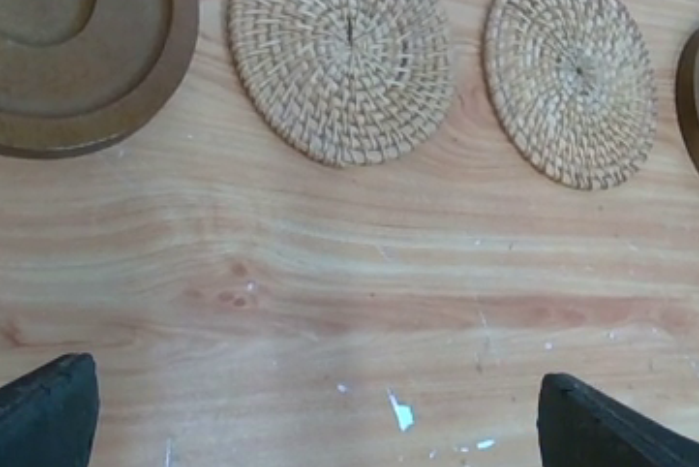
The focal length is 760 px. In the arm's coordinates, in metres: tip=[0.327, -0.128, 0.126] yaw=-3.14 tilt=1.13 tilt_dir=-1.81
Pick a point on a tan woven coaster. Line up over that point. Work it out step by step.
Tan woven coaster: at (337, 28)
Going straight down, the gripper lands at: (162, 401)
Error right in the picture ~ 0.055 m
Error up in the picture ~ 0.145 m
Picture right, in the arm's axes = (cos(yaw), sin(yaw)) = (cos(-3.14), sin(-3.14)) = (-1.000, -0.002)
Picture up, in the arm's axes = (-sin(yaw), cos(yaw)) = (0.002, -1.000)
Move = error right * picture right + error up * picture up = 0.055 * (-1.000, -0.002) + 0.145 * (0.002, -1.000) = (-0.055, -0.145) m
New position = tip + move = (0.327, -0.128) + (-0.055, -0.145) = (0.272, -0.273) m
Distance to move = sqrt((-0.055)**2 + (-0.145)**2) = 0.155 m
Already lined up (within 0.02 m)? 0.155 >= 0.02, so no
